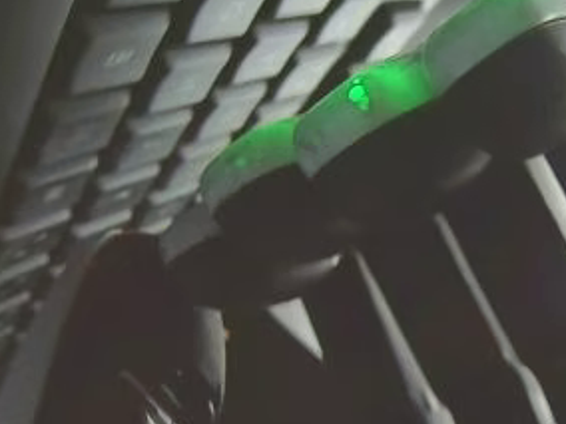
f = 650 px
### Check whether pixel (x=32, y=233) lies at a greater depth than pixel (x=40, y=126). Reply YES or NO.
YES

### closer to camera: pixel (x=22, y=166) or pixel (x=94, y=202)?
pixel (x=22, y=166)

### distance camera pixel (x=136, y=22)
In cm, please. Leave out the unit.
11.6

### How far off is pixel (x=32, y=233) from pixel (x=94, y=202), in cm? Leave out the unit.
1.4

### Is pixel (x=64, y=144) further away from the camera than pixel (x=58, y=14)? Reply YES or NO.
YES

